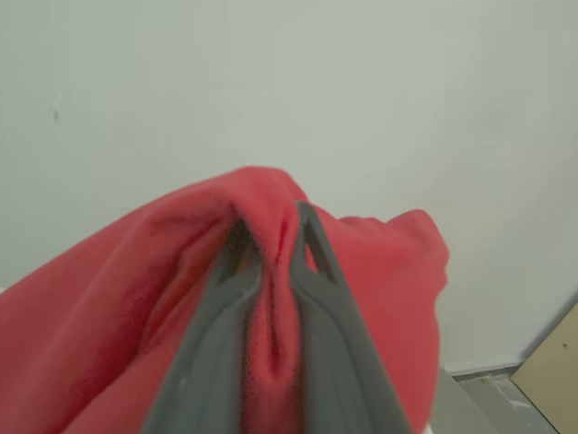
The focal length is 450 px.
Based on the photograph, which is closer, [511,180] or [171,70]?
[171,70]

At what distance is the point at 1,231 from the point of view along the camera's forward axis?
487 mm

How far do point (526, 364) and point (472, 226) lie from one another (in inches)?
26.99

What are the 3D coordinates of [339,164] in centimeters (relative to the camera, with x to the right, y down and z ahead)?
(7.4, -7.8, 65.8)

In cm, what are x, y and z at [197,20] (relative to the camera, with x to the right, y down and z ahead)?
(-9.7, -21.0, 46.6)

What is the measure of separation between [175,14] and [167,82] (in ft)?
0.24

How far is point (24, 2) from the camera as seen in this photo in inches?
15.23

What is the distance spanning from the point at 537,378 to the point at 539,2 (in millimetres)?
1042

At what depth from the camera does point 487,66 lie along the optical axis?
0.69m

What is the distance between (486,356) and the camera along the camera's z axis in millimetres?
1207

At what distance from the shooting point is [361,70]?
1.937 feet

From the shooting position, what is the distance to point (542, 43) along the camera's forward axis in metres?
0.72

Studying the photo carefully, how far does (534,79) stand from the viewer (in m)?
0.75

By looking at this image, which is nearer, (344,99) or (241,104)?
(241,104)

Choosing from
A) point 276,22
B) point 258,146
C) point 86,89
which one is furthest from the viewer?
point 258,146

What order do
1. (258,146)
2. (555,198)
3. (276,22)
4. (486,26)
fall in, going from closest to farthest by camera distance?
(276,22)
(258,146)
(486,26)
(555,198)

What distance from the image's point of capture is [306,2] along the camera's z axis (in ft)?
1.67

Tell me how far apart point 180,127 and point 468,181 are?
53.4 centimetres

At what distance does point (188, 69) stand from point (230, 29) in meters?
0.07

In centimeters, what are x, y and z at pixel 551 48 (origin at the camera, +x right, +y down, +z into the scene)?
(43.4, -27.9, 73.6)

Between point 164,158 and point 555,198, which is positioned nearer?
point 164,158

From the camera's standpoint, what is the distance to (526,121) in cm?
79.6

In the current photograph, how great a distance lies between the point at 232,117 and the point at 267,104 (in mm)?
48
